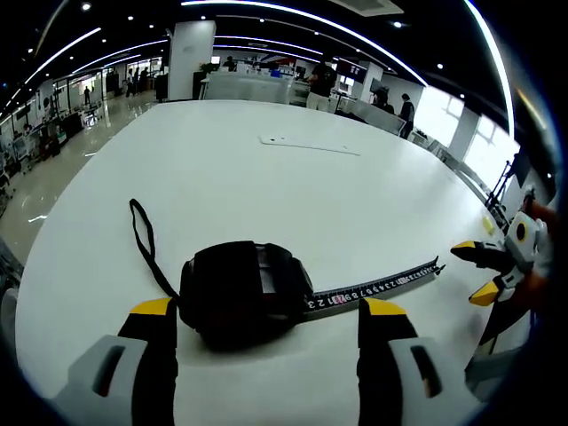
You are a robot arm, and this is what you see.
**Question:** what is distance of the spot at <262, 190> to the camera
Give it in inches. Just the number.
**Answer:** 10.9

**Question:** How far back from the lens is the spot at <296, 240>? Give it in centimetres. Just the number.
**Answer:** 21.8

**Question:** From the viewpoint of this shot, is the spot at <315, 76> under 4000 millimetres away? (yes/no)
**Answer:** yes

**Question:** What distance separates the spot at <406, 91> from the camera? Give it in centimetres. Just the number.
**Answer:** 405.5

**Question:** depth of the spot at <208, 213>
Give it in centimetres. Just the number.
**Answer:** 22.4

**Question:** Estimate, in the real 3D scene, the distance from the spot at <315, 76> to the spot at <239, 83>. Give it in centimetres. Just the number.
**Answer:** 218.1

